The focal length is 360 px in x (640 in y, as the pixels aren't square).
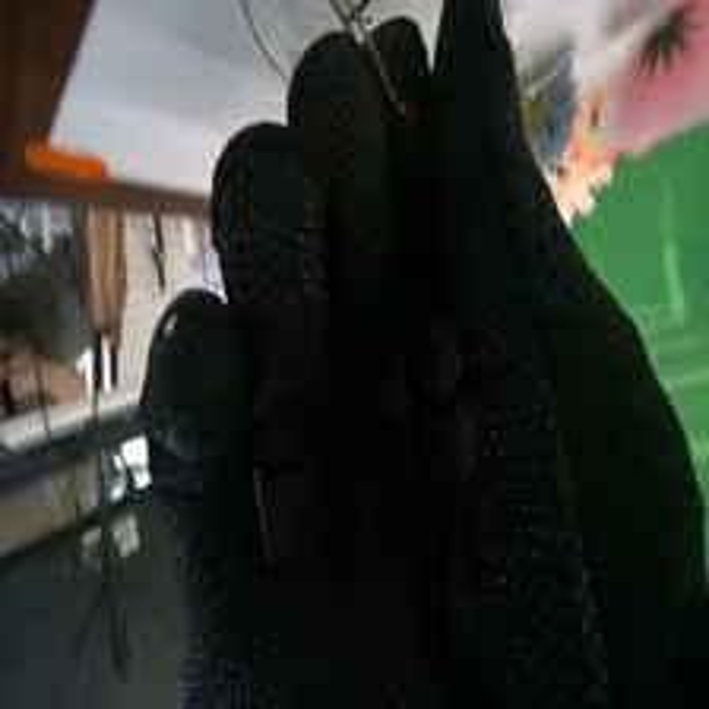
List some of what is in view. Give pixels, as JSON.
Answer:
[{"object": "thin sprig stem", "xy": [381, 64]}]

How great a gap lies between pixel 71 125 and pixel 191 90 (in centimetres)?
3.6

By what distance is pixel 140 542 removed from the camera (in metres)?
0.550

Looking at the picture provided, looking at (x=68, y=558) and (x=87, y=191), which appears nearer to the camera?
(x=87, y=191)

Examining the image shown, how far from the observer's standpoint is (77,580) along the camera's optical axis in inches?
19.85

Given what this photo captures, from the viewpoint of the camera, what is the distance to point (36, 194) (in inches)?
4.81

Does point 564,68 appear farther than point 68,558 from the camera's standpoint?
No

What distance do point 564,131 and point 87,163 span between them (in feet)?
0.633

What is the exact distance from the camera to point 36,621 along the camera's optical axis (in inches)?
18.68

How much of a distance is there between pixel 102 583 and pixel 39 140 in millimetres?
540

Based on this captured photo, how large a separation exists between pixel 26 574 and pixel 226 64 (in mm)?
594

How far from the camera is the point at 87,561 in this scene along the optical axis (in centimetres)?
51.3

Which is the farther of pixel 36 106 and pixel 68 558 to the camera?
pixel 68 558

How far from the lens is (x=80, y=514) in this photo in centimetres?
52.2

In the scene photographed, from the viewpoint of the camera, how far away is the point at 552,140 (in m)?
0.162

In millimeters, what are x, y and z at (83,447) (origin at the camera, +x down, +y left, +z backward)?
(81, 409, -529)

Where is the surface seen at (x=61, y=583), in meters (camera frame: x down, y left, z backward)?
(0.182, 0.414, -0.496)

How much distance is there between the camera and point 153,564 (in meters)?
0.551
